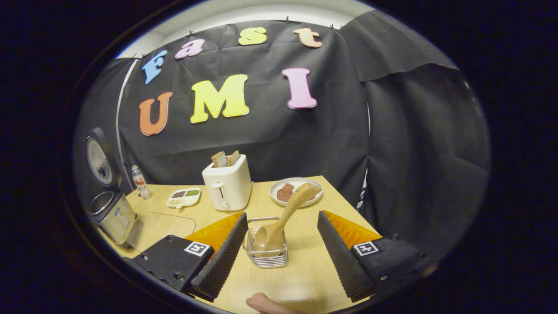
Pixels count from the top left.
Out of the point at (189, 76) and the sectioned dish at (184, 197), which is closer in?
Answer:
The sectioned dish at (184, 197)
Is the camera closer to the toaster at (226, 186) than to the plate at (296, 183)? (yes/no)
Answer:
Yes
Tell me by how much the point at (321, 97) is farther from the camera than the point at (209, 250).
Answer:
65.5 cm
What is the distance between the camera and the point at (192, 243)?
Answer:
6.4 cm
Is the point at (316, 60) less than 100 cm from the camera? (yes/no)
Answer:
Yes
